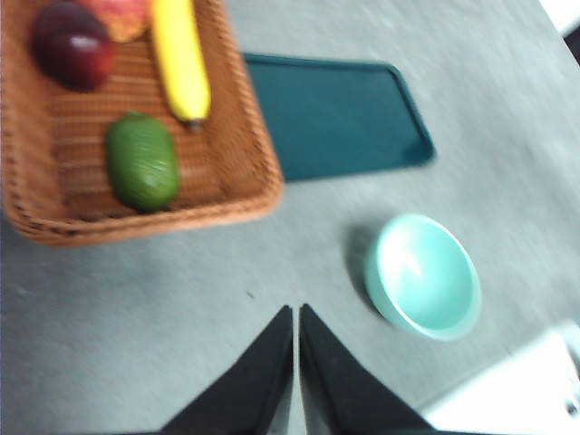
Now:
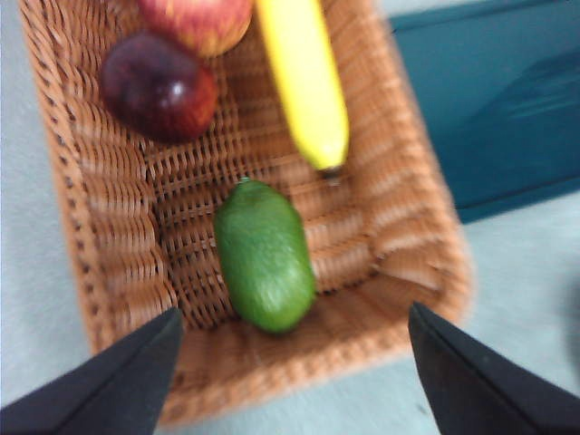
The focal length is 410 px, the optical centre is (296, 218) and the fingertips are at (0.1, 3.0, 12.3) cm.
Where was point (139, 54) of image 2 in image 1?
[66, 11]
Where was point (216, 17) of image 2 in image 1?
[125, 9]
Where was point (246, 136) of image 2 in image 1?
[133, 99]
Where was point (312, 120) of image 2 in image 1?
[185, 86]
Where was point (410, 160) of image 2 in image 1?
[247, 115]
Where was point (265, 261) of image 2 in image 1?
[146, 153]
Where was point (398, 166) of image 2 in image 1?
[239, 120]
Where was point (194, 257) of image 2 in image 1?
[83, 171]
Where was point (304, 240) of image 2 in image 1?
[174, 151]
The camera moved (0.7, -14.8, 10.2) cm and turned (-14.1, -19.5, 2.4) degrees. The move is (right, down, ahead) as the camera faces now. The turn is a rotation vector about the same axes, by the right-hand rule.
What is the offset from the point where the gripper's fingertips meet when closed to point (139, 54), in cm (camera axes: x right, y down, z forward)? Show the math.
Same point in image 1: (66, 11)
Lens distortion: small
Without the rotation = (66, 11) rotated by (14.1, 19.5, -2.4) degrees = (194, -88)
Shift in y = -88 − 54 = -142 px
Pixels from centre = -88 − 218 = -306 px
Depth = (focal length × move down − pixels from centre × move ahead) / shift = (410 × (-14.8) − (-306) × 10.2) / (-142) = (-6068 − (-3121.2)) / (-142) = -2946.8 / (-142) = 20.8 cm
Right of the camera = (x − centre x) × depth / focal length = (139 − 296) × 20.8 / 410 = -8.0 cm
Down from the camera = (y − centre y) × depth / focal length = (54 − 218) × 20.8 / 410 = -8.3 cm
From the fingertips = (right, down, depth) − fingertips = (-8.0, -8.3, 20.8) − (0.1, 3.0, 12.3) = (-8.1, -11.3, 8.5) cm
If I closed now, would that point be between the fingertips? no
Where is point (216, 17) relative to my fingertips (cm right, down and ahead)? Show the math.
Same point in image 1: (125, 9)
Lens distortion: small
Without the rotation = (125, 9) rotated by (14.1, 19.5, -2.4) degrees = (248, -107)
Shift in y = -107 − 17 = -124 px
Pixels from centre = -107 − 218 = -325 px
Depth = (focal length × move down − pixels from centre × move ahead) / shift = (410 × (-14.8) − (-325) × 10.2) / (-124) = (-6068 − (-3315)) / (-124) = -2753 / (-124) = 22.2 cm
Right of the camera = (x − centre x) × depth / focal length = (216 − 296) × 22.2 / 410 = -4.3 cm
Down from the camera = (y − centre y) × depth / focal length = (17 − 218) × 22.2 / 410 = -10.9 cm
From the fingertips = (right, down, depth) − fingertips = (-4.3, -10.9, 22.2) − (0.1, 3.0, 12.3) = (-4.4, -13.9, 9.9) cm
If I closed now, would that point be between the fingertips? no
